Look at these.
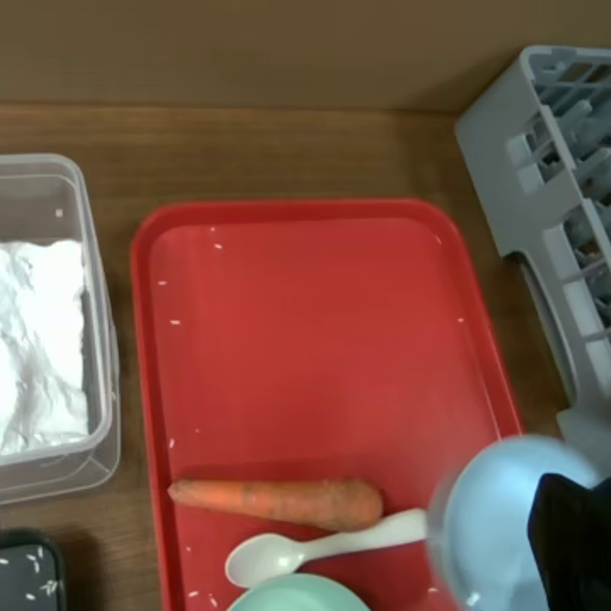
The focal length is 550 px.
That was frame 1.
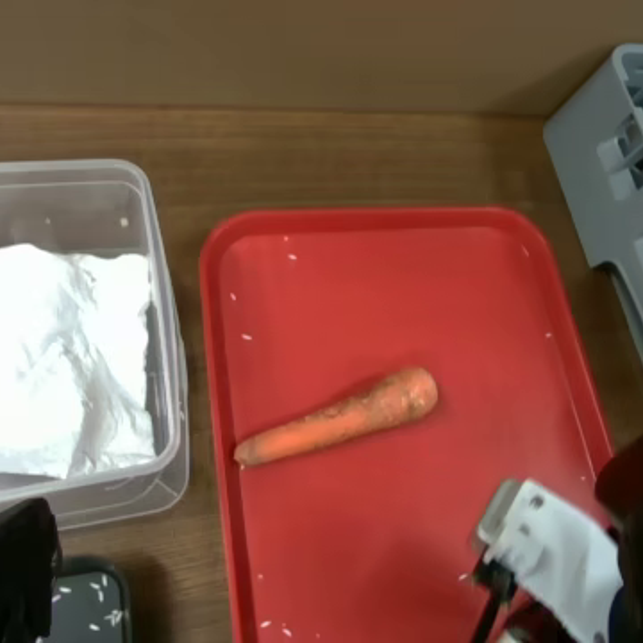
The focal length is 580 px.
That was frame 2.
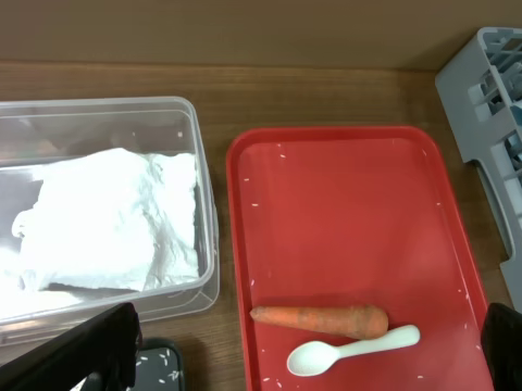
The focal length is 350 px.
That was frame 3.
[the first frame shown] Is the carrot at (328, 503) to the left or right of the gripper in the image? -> Right.
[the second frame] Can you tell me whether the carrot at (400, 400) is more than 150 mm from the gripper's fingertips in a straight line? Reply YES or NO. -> YES.
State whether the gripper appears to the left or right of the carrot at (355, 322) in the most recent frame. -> Left.
